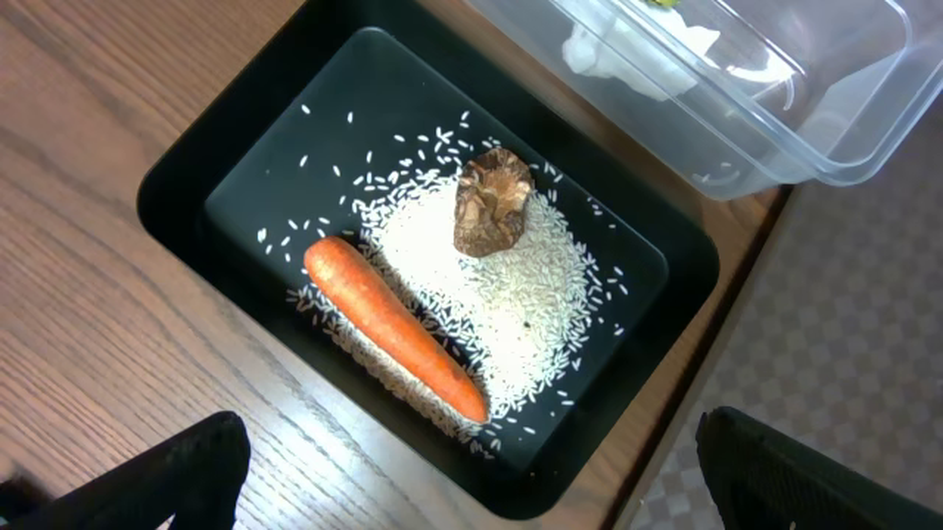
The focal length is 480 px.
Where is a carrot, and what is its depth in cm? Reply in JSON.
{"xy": [345, 277], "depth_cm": 25.3}
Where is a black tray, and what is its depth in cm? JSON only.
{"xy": [227, 186], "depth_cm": 28.4}
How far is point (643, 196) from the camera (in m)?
0.269
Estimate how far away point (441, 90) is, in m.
0.297
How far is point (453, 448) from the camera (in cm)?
27.6
